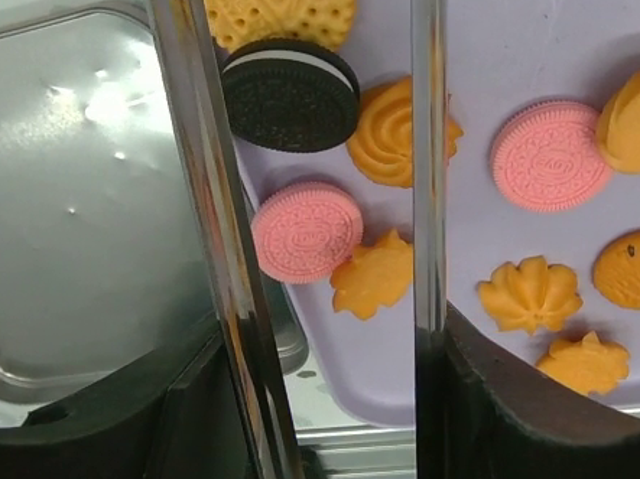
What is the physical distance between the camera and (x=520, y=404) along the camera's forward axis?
75 millimetres

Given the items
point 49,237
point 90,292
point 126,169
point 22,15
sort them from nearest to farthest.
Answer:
point 22,15 < point 126,169 < point 49,237 < point 90,292

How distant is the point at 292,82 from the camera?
16.2 cm

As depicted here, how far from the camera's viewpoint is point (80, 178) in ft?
0.755

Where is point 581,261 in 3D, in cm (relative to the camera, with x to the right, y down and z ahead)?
(11.0, 1.0, 22.9)

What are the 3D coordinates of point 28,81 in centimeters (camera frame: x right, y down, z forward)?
(-10.2, -5.6, 20.4)

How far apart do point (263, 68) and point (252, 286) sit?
3.27 inches

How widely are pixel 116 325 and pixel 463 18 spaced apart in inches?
8.59

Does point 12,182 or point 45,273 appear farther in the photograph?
point 45,273

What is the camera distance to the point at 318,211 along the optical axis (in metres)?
0.211

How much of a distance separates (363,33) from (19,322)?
0.748 feet

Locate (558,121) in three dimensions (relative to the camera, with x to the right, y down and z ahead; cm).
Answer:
(8.1, -4.0, 18.2)

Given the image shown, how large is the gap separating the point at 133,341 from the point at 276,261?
0.116 m

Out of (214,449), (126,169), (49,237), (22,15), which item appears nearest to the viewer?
(214,449)

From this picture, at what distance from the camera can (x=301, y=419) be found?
0.331 metres

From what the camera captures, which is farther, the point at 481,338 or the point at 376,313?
the point at 376,313

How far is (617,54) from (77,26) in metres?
0.177

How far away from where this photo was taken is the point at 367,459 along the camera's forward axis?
1.148 ft

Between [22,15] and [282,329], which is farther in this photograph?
[282,329]

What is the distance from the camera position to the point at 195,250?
0.818ft

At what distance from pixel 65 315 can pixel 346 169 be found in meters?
0.167

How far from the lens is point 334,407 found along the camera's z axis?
1.052 feet

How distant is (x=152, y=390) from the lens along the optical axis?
3.35 inches
